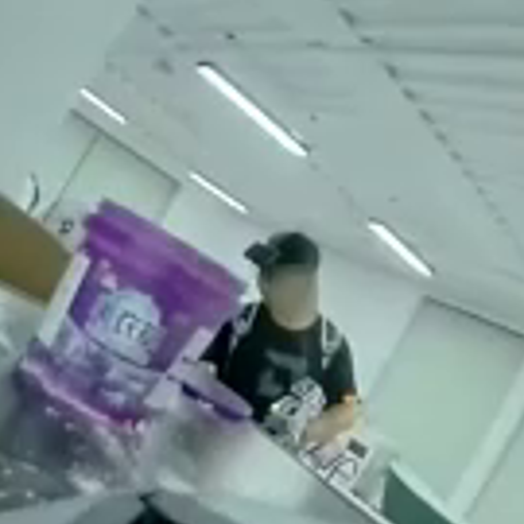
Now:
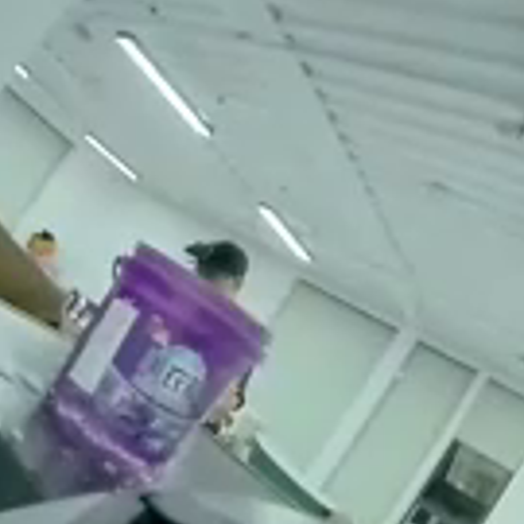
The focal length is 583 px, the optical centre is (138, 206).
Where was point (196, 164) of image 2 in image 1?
[302, 188]
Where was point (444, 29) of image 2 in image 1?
[517, 1]
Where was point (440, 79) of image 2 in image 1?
out of view
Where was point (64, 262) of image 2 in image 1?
hidden
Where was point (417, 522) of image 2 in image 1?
out of view
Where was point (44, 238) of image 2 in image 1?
hidden
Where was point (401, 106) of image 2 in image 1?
[493, 93]
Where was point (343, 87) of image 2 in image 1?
[430, 83]
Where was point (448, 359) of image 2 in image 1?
out of view
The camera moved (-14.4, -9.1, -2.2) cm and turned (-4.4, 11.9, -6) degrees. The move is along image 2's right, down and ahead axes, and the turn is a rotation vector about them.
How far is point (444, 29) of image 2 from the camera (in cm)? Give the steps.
Same point in image 1: (517, 1)
Lens distortion: too large to triangulate
Depth by eye ≈ 228.1 cm
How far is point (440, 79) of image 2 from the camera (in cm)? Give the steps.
Same point in image 1: out of view, so can't triangulate
Depth by eye ≈ 256.5 cm
